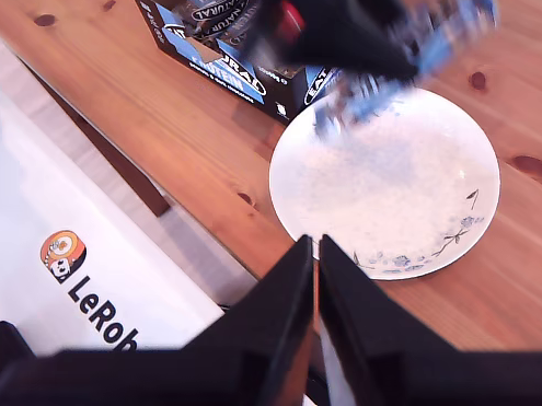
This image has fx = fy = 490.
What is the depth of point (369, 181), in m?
0.453
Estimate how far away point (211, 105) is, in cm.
53.7
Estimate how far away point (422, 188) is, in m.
0.442
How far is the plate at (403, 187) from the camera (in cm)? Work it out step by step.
Real size ≈ 19.0 cm
Edges: (272, 198), (498, 174)
Size in pixels = √((498 − 272)² + (198 − 174)²) = 227 px
Distance = focal length × real size / size in pixels = 490 × 19.0 / 227 = 41.0 cm
